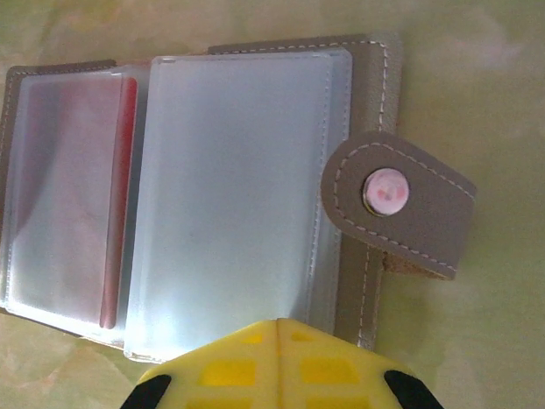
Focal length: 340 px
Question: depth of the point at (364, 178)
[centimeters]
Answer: 7.0

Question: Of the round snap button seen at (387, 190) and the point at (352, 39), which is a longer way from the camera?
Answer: point at (352, 39)

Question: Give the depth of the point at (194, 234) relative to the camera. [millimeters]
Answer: 104

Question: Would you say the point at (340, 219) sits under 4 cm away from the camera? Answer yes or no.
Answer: no

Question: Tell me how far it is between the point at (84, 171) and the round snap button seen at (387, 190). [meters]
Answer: 0.105

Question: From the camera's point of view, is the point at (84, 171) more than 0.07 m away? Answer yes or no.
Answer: yes

